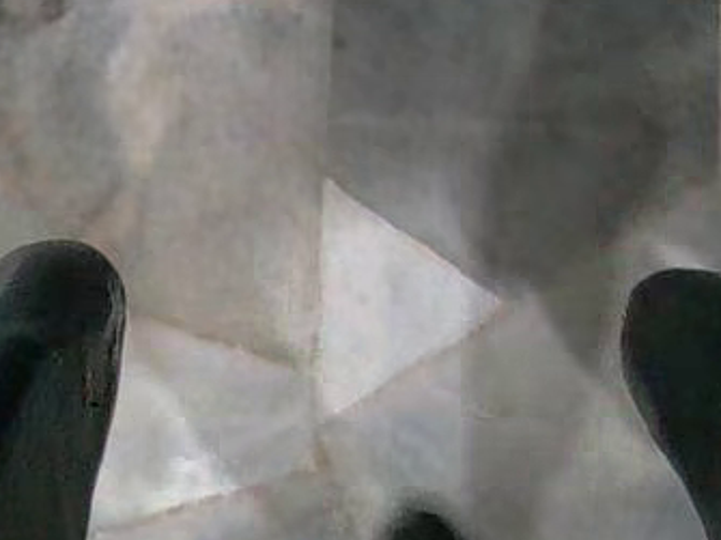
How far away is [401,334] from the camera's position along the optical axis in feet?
2.168

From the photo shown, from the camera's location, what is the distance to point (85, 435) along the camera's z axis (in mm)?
84

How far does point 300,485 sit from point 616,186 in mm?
328

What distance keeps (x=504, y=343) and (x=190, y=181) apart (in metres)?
0.268

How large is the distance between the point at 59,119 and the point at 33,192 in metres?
0.060

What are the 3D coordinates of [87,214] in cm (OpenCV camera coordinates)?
(-21.1, -4.3, 66.3)

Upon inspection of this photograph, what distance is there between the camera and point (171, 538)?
2.130 ft

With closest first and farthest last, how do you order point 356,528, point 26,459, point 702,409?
point 26,459 → point 702,409 → point 356,528

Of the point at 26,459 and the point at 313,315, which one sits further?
the point at 313,315

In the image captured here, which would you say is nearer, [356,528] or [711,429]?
[711,429]

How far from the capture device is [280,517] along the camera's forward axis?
0.651m

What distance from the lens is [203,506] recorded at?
651 mm

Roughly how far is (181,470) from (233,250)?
0.169 meters

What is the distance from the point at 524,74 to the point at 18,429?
0.642m

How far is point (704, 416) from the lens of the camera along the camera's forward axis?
89 mm

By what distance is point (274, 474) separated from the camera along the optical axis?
25.72 inches

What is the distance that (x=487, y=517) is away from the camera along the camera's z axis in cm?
65.2

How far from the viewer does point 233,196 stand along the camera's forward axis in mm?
664

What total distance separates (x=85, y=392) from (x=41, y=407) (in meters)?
0.011

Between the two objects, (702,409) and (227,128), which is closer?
(702,409)

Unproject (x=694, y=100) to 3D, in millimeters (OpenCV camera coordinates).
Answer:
(255, -130, 672)

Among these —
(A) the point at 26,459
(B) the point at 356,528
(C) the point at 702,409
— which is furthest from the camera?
(B) the point at 356,528

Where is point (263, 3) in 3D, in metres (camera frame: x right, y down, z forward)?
(-0.076, -0.208, 0.671)
